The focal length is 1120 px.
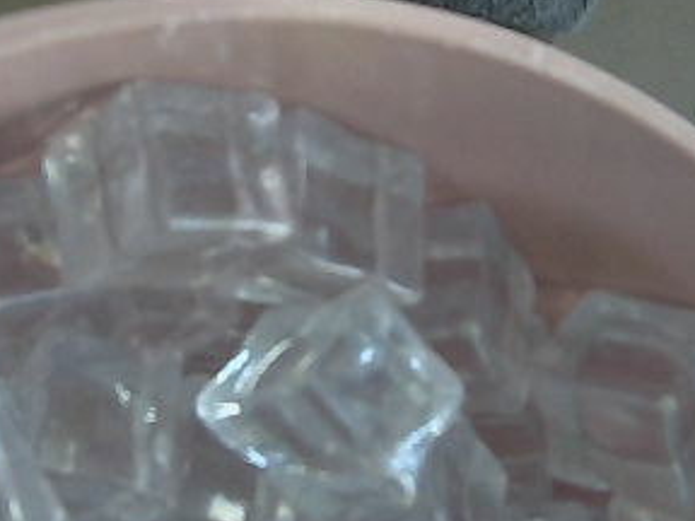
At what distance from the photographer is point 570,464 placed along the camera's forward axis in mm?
175

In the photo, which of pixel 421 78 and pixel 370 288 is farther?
pixel 370 288

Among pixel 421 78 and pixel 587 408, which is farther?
pixel 587 408

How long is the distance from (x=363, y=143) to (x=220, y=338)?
0.112 feet

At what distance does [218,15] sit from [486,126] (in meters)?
0.043

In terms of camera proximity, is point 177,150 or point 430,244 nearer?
point 177,150

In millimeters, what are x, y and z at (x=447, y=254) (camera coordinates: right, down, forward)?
(15, -1, 168)

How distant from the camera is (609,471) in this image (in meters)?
0.175

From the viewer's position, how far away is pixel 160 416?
6.12 inches

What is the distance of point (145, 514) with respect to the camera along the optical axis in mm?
156

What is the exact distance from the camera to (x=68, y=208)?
0.474 ft

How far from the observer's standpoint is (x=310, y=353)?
0.159 metres

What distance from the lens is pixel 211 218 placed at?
0.149m

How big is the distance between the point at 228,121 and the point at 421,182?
31mm

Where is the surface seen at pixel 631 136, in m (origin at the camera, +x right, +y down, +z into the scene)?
(0.036, -0.016, 0.144)

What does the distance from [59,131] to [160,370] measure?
37mm

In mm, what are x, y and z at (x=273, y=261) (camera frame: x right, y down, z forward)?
(-10, 0, 158)

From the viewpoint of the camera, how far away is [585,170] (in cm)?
15.4

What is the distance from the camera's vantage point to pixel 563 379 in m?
0.174

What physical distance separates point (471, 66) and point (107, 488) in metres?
0.075

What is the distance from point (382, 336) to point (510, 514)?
1.37 inches
